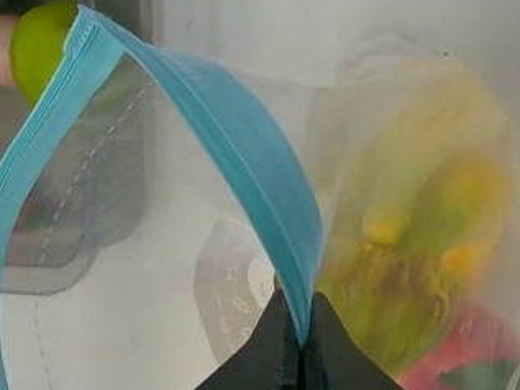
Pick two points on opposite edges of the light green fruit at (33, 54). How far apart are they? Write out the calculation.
Physical size ~ 5.4 cm
Edges: (21, 90), (51, 4)
Size in pixels = sqrt((51 - 21)**2 + (90 - 4)**2) = 91 px
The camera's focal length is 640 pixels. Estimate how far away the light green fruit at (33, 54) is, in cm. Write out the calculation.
Depth = focal length * physical size / size in pixels = 640 * 5.4 / 91 = 38.0 cm
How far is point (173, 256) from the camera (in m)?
0.427
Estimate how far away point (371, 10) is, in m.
0.364
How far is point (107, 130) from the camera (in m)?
0.427
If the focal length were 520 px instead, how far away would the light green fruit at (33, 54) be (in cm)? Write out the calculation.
Depth = focal length * physical size / size in pixels = 520 * 5.4 / 91 = 30.9 cm
